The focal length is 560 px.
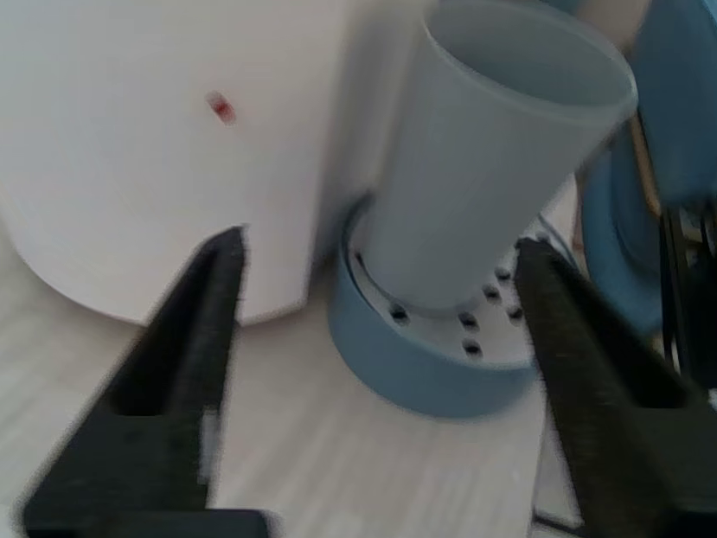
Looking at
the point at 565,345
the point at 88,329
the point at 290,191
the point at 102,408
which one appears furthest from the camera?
the point at 88,329

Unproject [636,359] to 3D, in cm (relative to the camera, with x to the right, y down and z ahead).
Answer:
(4.8, 1.6, 9.9)

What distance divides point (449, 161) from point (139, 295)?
0.501 feet

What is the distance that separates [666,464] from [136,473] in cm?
7.2

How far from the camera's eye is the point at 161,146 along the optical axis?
0.194 metres

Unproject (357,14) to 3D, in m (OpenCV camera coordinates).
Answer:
(0.000, -0.086, 0.190)

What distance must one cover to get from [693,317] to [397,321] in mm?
273

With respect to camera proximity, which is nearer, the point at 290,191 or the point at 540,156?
the point at 540,156

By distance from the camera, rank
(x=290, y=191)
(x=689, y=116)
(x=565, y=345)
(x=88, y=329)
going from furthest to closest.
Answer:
(x=689, y=116) > (x=88, y=329) > (x=290, y=191) > (x=565, y=345)

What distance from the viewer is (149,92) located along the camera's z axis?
17.8 centimetres

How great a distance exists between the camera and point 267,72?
0.599ft

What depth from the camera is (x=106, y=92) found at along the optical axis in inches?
7.06

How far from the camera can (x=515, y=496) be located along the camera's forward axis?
0.858 feet

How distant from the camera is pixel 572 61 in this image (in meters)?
0.219

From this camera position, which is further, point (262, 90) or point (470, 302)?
point (470, 302)

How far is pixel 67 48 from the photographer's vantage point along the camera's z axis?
170 mm

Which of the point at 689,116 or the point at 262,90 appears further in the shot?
the point at 689,116

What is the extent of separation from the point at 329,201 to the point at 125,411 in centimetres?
18.6

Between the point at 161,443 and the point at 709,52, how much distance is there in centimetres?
79.0

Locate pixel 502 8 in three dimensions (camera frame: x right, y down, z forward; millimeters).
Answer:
(55, -101, 219)

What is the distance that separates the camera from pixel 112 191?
21.1 centimetres

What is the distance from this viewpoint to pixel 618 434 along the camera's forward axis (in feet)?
0.281

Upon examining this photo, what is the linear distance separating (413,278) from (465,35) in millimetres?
101
